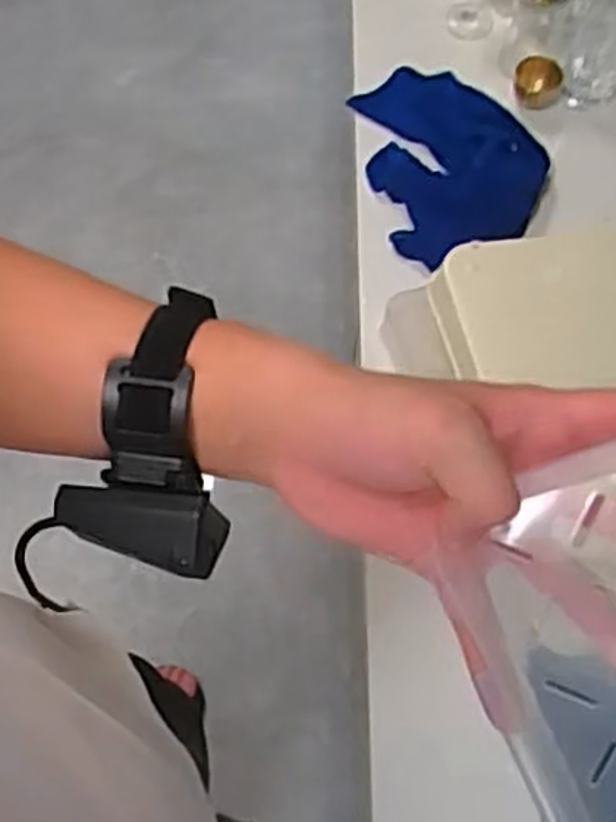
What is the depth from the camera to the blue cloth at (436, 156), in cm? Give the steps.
Edges: (401, 67), (471, 244)
Real size parallel to the image plane ≈ 16.7 cm
Apparent size = √((471 − 401)² + (244 − 67)²) = 190 px
Focal length ≈ 950 px
Distance from the camera = focal length × real size ÷ apparent size = 950 × 16.7 ÷ 190 = 83.5 cm
